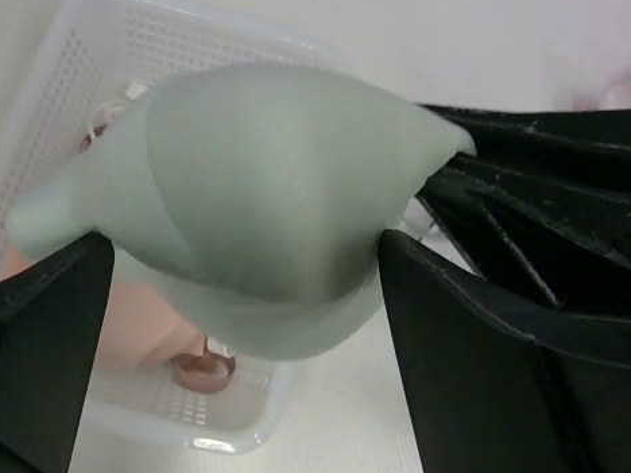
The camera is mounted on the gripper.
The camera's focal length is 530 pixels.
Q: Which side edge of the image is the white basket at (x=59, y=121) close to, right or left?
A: Left
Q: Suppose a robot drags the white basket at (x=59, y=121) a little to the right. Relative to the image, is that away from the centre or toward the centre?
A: Toward the centre
